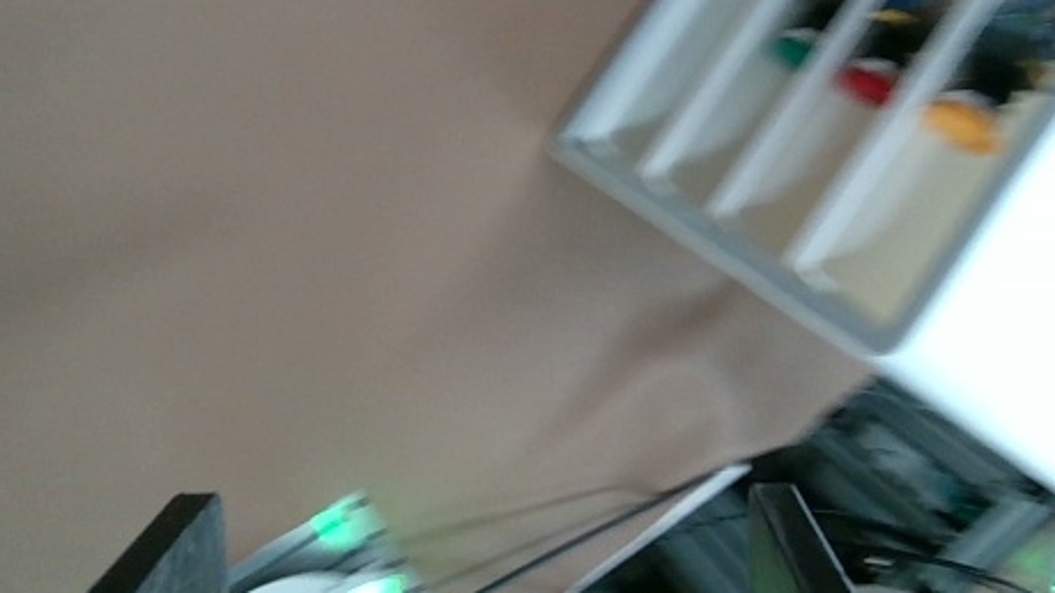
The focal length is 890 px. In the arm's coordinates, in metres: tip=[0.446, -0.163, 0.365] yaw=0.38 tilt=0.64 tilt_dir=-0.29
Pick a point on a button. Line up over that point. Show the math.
Button: at (971, 116)
Spot straight below the gripper: (152, 15)
Offset right in the picture ≈ 0.316 m
Offset up in the picture ≈ -0.038 m
Picture right, in the arm's axes = (cos(yaw), sin(yaw)) = (cos(0.38), sin(0.38)) = (0.929, 0.371)
Picture up, in the arm's axes = (-sin(yaw), cos(yaw)) = (-0.371, 0.929)
Move = offset right * picture right + offset up * picture up = 0.316 * (0.929, 0.371) + (-0.038) * (-0.371, 0.929) = (0.308, 0.082) m
New position = tip + move = (0.446, -0.163) + (0.308, 0.082) = (0.754, -0.081) m
Distance to move = sqrt(0.308^2 + 0.082^2) = 0.319 m
Lined up before the move (within 0.02 m)? 0.319 >= 0.02, so no
